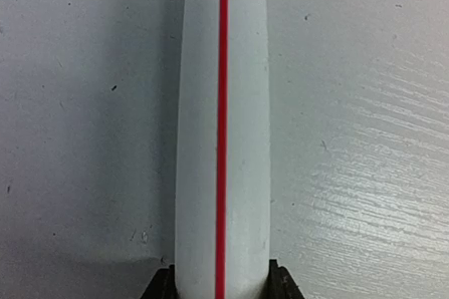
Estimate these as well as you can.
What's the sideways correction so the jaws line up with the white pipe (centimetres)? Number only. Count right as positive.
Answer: 0.7
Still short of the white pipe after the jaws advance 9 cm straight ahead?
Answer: no
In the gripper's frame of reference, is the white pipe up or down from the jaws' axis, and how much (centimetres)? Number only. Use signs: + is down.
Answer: -4.4
